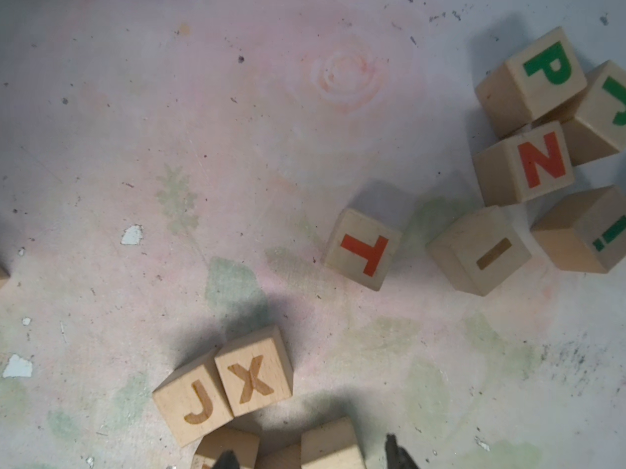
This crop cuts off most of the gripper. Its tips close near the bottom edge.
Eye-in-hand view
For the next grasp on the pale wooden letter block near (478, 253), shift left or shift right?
Right
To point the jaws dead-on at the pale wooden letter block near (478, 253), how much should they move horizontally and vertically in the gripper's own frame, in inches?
3.1 inches right, 0.9 inches up
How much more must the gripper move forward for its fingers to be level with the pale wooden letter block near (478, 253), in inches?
3.4 inches
